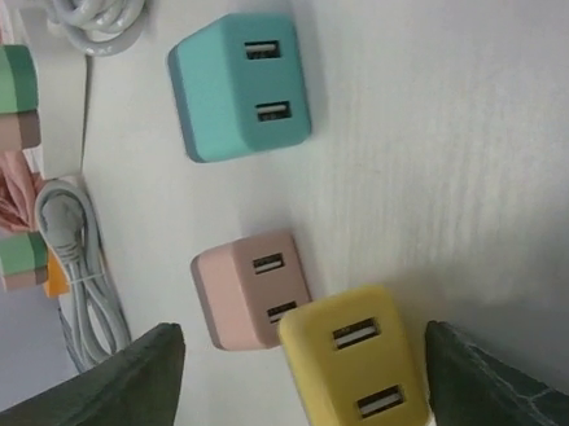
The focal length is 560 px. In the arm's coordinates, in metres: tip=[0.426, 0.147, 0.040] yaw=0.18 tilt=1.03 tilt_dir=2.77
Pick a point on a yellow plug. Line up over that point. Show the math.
Yellow plug: at (344, 334)
Spot straight below the gripper: (311, 328)
Offset right in the picture ≈ 0.006 m
Offset up in the picture ≈ -0.002 m
Picture right, in the arm's axes = (cos(yaw), sin(yaw)) = (cos(0.18), sin(0.18)) = (0.984, 0.179)
Picture up, in the arm's axes = (-sin(yaw), cos(yaw)) = (-0.179, 0.984)
Move = offset right × picture right + offset up × picture up = 0.006 × (0.984, 0.179) + (-0.002) × (-0.179, 0.984) = (0.006, -0.001) m
Goal = tip + move = (0.426, 0.147) + (0.006, -0.001) = (0.432, 0.146) m
Distance to move = √(0.006² + (-0.001)²) = 0.006 m
Lined up before the move (within 0.02 m)? 0.006 < 0.02, so yes
